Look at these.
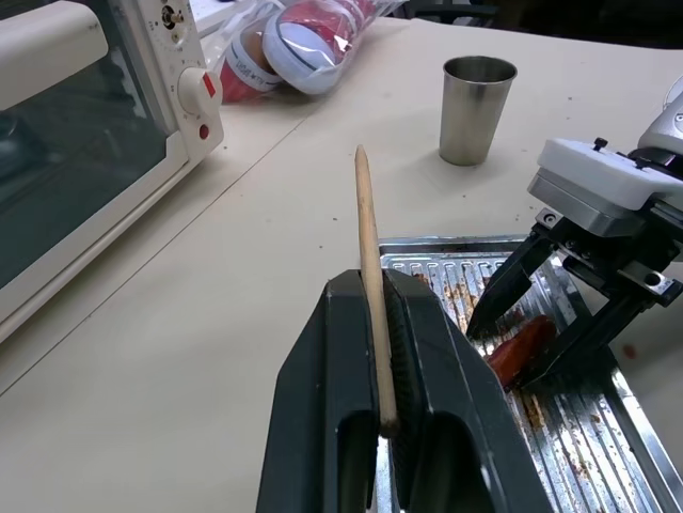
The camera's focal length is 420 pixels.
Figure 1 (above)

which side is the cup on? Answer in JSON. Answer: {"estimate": "right"}
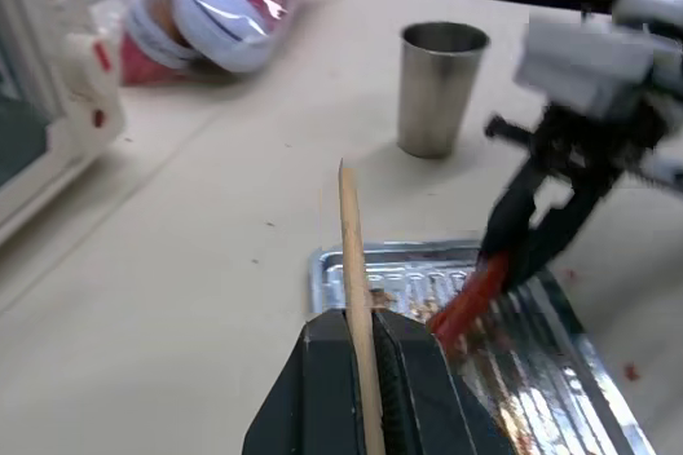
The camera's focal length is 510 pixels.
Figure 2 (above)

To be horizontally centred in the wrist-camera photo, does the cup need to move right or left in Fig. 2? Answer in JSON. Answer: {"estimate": "left"}
